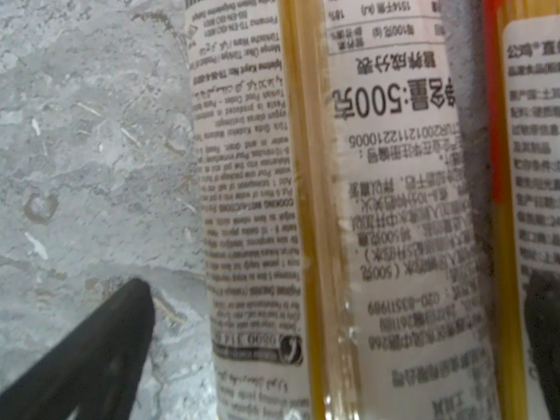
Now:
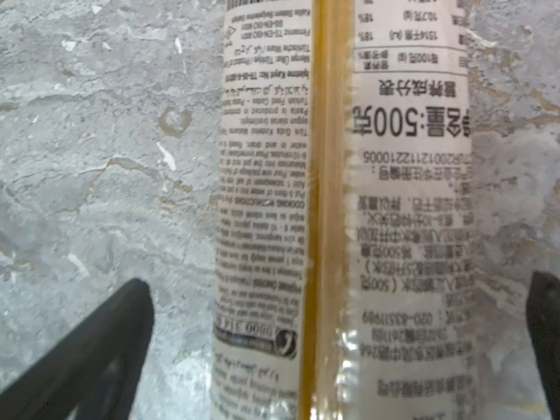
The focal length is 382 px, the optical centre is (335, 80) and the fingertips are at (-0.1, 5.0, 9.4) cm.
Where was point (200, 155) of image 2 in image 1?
[70, 239]
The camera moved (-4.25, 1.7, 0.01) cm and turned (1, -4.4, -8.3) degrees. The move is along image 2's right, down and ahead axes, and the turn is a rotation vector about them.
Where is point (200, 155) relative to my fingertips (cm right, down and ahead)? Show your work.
Match in image 1: (70, 239)
Lens distortion: small
Corrected for the turn = (70, 239) rotated by (-1, 4.4, 8.3) degrees = (90, 202)
Disparity in x = 90 - 200 = -110 px
Pixels from centre = 90 - 335 = -245 px
Depth = (focal length · move right - pixels from centre · move ahead) / disparity = (382 · (-4.25) - (-245) · 0.01) / (-110) = (-1623.5 - (-2.45)) / (-110) = -1621.05 / (-110) = 14.7 cm
Right of the camera ≈ -5.2 cm
Down from the camera ≈ 2.7 cm
From the fingertips = (right, down, depth) - fingertips = (-5.2, 2.7, 14.7) - (-0.1, 5.0, 9.4) = (-5.1, -2.3, 5.3) cm
Is that point where the fingertips would close? no
